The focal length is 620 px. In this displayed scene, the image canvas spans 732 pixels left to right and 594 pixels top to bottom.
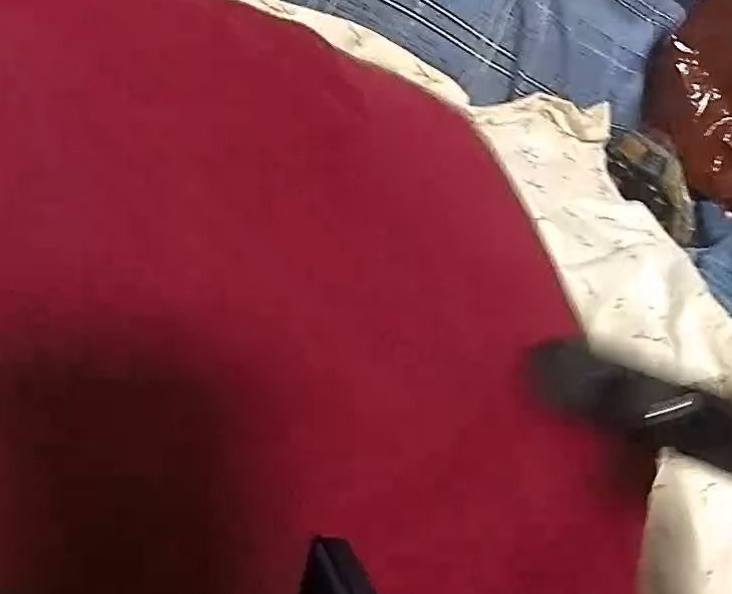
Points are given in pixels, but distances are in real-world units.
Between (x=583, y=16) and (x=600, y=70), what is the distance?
0.245 feet

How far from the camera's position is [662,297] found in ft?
1.544

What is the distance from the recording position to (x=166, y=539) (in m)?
0.101

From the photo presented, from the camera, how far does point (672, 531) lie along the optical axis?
0.289 metres

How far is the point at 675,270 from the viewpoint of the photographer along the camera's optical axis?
0.511m

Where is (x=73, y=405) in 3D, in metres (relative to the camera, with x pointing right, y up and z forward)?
(-0.054, -0.020, 0.104)

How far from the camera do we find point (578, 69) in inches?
22.02

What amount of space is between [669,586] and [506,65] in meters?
0.404

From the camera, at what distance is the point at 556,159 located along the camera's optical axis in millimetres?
533

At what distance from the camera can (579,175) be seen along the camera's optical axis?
0.551 m

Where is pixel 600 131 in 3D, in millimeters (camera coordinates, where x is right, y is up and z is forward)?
(257, 176, 610)

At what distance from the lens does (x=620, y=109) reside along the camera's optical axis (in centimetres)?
64.2

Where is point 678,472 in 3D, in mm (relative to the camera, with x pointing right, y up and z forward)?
(192, -90, 324)

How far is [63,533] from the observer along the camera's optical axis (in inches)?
3.61
